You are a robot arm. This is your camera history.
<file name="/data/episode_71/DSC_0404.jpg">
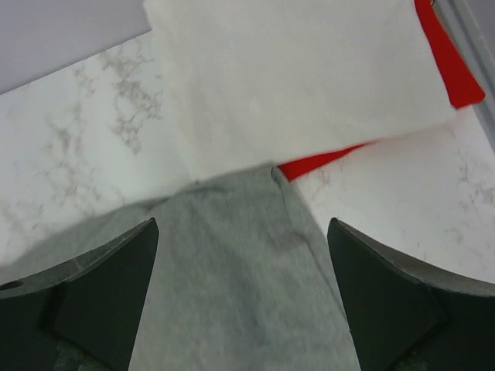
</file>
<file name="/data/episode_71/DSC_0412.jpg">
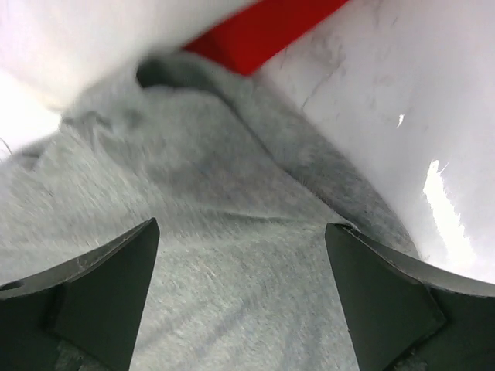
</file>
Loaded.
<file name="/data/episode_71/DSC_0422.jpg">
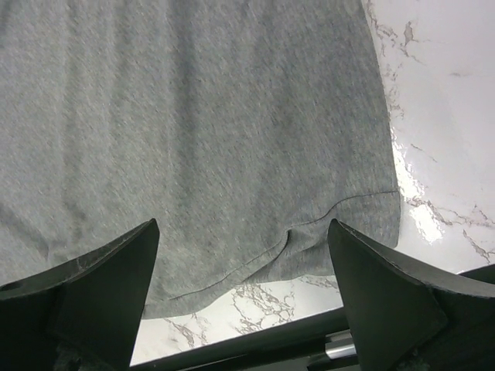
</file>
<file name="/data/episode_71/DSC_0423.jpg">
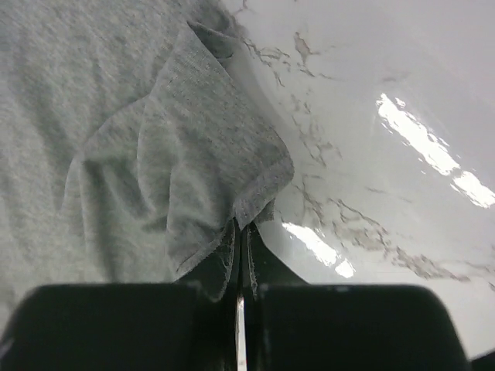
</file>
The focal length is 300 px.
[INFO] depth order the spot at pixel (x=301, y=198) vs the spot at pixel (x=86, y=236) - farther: the spot at pixel (x=86, y=236)
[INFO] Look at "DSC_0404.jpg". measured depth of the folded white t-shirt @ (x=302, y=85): 29.0 cm
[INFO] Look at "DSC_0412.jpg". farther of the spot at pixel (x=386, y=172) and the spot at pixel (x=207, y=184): the spot at pixel (x=207, y=184)
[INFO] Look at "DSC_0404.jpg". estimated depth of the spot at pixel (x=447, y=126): 32.3 cm
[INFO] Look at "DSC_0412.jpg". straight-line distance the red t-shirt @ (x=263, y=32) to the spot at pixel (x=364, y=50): 4.1 cm
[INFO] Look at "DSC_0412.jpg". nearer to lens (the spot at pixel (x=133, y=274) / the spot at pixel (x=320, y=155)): the spot at pixel (x=133, y=274)
